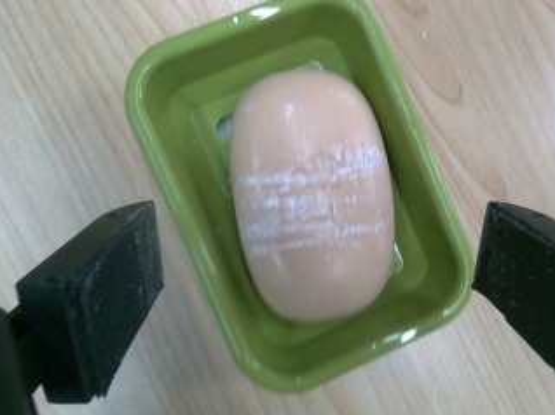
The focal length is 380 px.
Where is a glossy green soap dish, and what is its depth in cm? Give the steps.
Pixel: (194, 74)
Endpoints: (182, 237), (423, 135)
Size in pixels = √((423 − 182)² + (237 − 135)²) = 262 px
Actual size ≈ 9.1 cm
Depth = focal length × actual size ÷ size in pixels = 380 × 9.1 ÷ 262 = 13.2 cm
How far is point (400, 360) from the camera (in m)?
0.170
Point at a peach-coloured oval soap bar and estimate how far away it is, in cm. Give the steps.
Pixel: (309, 164)
Endpoints: (295, 70), (330, 319)
Size in pixels = √((330 − 295)² + (319 − 70)²) = 251 px
Actual size ≈ 8.9 cm
Depth = focal length × actual size ÷ size in pixels = 380 × 8.9 ÷ 251 = 13.5 cm
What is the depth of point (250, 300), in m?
0.148
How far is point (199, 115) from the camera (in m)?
0.150
